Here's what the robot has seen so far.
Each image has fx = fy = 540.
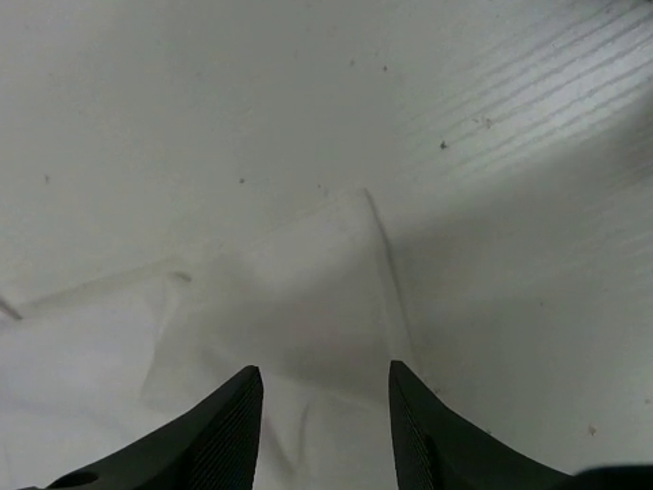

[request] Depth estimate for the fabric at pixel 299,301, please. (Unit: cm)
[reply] 18.6
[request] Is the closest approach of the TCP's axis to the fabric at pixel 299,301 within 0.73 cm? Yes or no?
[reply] No.
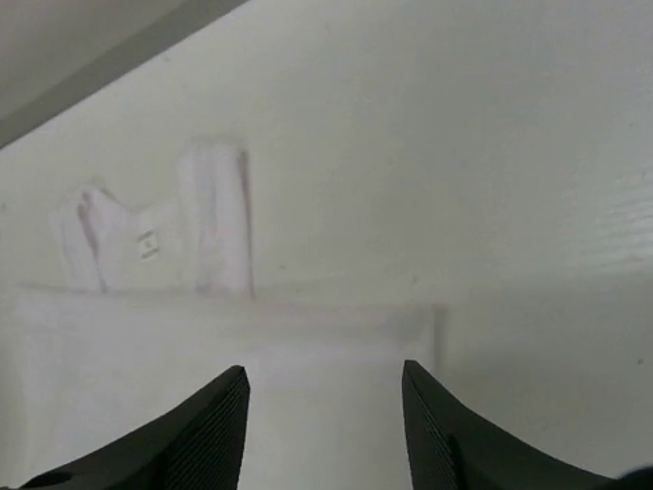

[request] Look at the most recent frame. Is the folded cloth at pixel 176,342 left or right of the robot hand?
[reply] left
